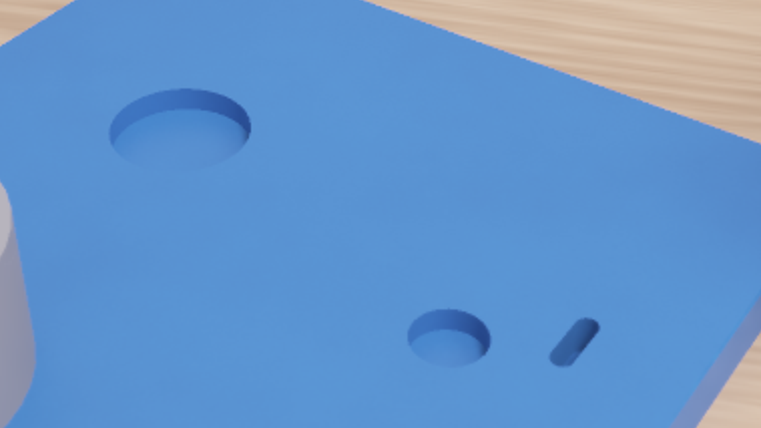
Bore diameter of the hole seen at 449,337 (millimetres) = 14
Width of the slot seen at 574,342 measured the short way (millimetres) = 4
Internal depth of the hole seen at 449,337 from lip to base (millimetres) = 5
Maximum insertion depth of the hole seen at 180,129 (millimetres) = 5
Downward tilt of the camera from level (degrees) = 39
